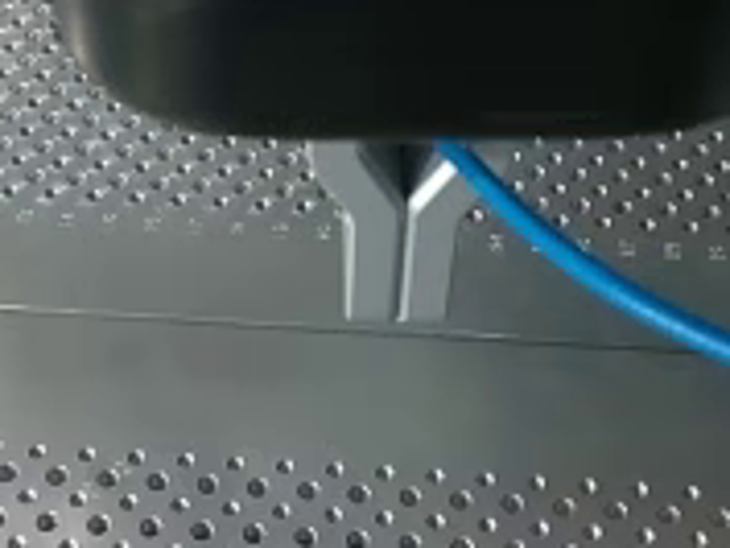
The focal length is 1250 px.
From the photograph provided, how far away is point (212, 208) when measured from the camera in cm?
58.3

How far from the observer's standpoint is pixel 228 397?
51.7 cm

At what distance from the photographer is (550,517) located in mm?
493

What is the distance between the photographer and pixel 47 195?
0.582m

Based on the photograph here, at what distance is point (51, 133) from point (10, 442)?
17.5 centimetres

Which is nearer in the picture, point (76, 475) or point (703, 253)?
point (76, 475)

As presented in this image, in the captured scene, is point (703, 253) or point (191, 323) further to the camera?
point (703, 253)

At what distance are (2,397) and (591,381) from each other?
0.807 ft

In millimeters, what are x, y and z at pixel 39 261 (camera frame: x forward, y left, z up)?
(558, 147, 6)

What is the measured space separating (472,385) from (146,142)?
8.02 inches

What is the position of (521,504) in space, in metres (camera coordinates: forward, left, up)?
(0.497, -0.061, -0.090)

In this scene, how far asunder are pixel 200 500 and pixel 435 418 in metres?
0.102

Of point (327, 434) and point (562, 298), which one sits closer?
point (327, 434)

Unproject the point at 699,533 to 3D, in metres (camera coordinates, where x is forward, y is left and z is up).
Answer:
(0.493, -0.128, -0.100)

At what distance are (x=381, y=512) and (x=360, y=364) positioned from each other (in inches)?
2.74

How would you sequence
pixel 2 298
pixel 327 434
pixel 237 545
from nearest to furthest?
pixel 237 545, pixel 327 434, pixel 2 298

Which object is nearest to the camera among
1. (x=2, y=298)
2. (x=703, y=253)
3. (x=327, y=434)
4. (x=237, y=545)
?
(x=237, y=545)

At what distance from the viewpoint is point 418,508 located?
0.491m

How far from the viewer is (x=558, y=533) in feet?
1.604

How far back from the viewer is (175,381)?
52.2cm

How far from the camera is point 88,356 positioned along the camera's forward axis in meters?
0.526

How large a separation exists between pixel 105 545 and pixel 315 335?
0.127m

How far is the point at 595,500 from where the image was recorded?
49.9 cm
